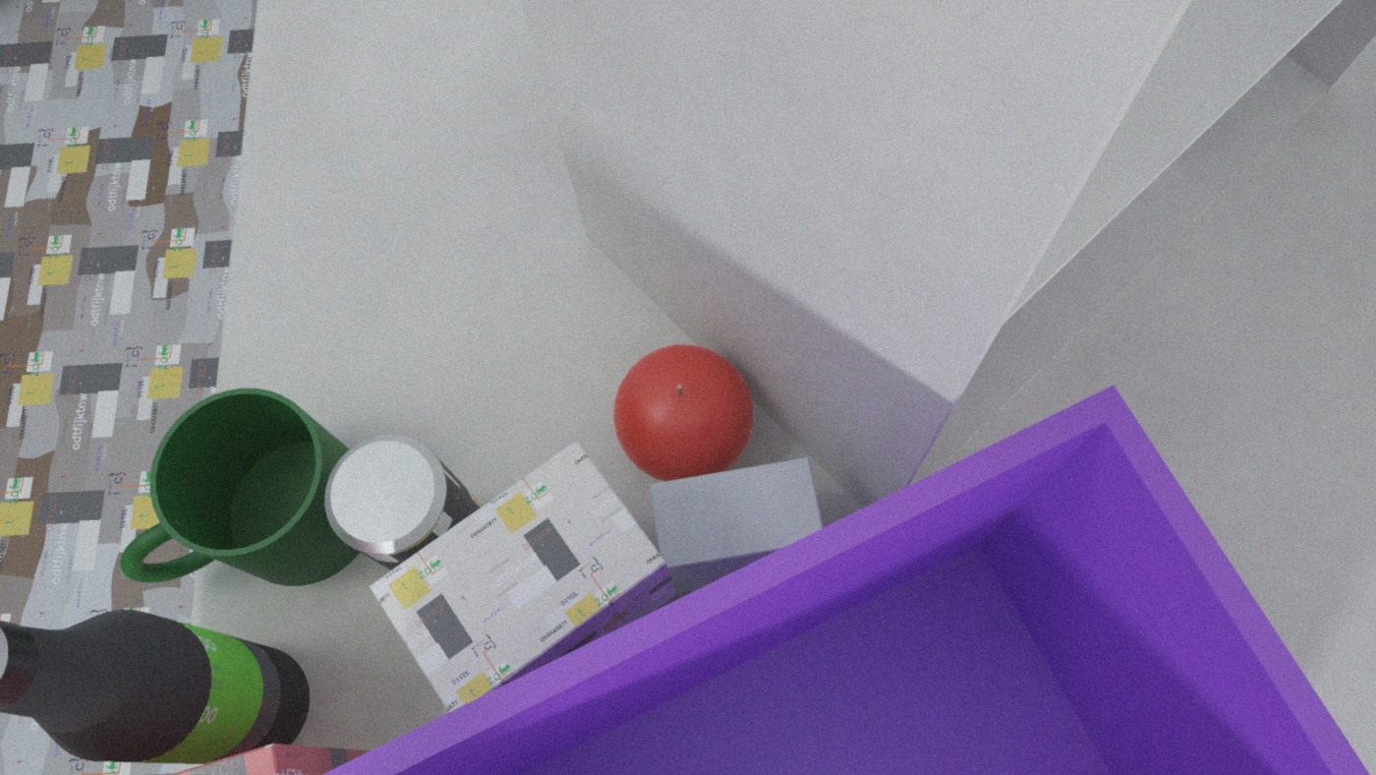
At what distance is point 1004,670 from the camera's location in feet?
1.87

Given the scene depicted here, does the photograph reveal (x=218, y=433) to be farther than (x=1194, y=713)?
Yes

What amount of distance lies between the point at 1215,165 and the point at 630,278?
350 millimetres

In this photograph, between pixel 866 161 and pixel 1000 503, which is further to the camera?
pixel 1000 503

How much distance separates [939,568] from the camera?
1.926 ft

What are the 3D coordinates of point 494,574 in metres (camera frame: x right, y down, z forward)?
(-0.077, 0.075, 0.444)

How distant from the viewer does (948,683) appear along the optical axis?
568 millimetres

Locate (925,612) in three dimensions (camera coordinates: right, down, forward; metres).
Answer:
(0.124, 0.117, 0.580)

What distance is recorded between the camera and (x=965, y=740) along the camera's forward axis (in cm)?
55.8

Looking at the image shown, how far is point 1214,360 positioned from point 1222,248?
0.232 ft

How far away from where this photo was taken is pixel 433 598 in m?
0.44

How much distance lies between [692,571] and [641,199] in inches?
7.08

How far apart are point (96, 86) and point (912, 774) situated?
1429 millimetres

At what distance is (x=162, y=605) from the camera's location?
1.25 metres

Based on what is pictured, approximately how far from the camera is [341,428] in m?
0.63

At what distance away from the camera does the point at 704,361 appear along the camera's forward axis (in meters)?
0.57

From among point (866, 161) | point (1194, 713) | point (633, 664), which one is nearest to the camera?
point (866, 161)
